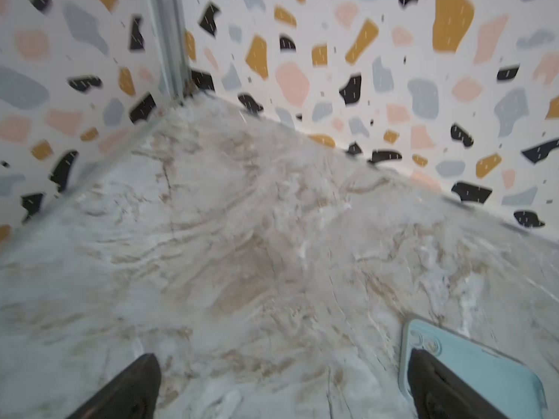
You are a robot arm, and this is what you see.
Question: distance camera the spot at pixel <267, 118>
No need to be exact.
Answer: It's about 18 inches away.

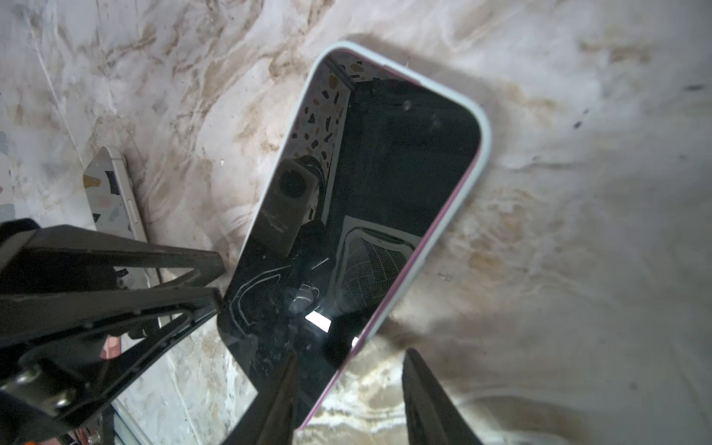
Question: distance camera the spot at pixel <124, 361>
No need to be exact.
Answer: It's about 5 inches away.

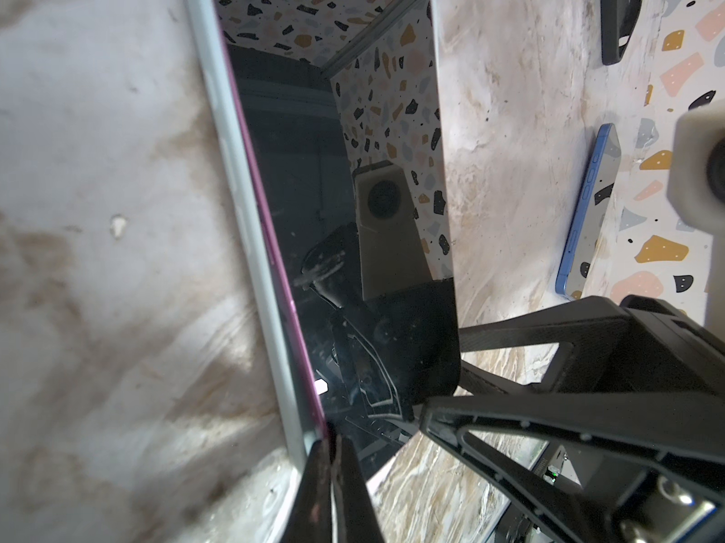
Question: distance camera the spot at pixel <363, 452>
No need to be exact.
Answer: It's about 4 inches away.

